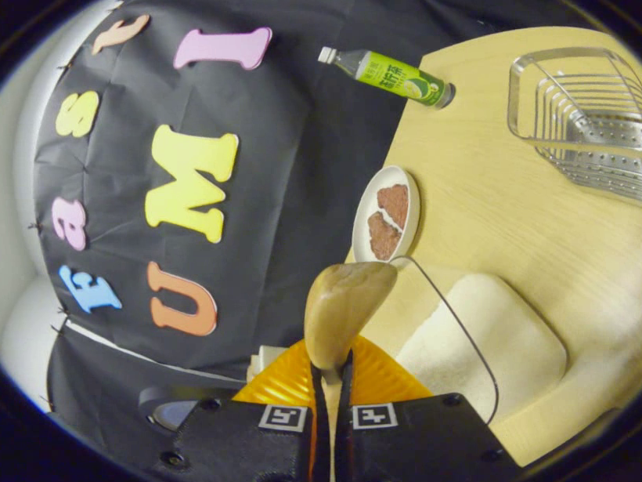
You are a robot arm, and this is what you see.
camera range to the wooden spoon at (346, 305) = 3.5 in
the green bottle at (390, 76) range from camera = 11.2 in
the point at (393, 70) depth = 10.9 in
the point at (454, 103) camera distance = 11.8 in
